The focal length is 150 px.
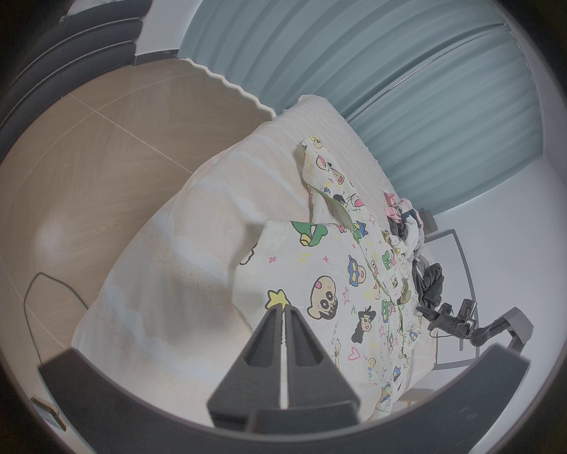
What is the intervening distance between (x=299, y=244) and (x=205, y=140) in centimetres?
81.6

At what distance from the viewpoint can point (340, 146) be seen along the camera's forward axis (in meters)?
0.514

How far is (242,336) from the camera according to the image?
0.107 m

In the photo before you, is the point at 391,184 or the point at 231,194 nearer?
the point at 231,194

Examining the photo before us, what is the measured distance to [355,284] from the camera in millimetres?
201

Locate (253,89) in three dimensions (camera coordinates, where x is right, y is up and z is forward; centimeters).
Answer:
(-25.6, 121.4, 105.7)

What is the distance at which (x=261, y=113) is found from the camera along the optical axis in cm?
110.3

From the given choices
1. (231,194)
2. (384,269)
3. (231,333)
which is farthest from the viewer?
(384,269)

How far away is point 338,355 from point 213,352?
0.154 meters

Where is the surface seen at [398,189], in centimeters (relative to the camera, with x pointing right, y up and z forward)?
(131.9, 42.3, 146.0)

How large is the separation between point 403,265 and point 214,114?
125.4cm

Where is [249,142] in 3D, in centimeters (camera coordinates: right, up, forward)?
(-5.6, 14.0, 23.4)

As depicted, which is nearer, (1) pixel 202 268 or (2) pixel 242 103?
(1) pixel 202 268

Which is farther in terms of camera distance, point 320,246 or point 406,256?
point 406,256

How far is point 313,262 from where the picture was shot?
0.517 feet

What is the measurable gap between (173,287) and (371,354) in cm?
29.9

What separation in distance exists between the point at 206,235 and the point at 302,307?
107mm

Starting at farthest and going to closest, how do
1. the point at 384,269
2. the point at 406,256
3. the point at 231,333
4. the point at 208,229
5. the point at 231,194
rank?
the point at 406,256 → the point at 384,269 → the point at 231,194 → the point at 208,229 → the point at 231,333

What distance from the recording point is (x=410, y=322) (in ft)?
1.199

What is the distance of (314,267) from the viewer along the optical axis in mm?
156

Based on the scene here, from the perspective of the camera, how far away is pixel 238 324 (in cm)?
11.0

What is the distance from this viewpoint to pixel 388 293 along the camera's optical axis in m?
0.297

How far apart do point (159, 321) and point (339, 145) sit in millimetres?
645
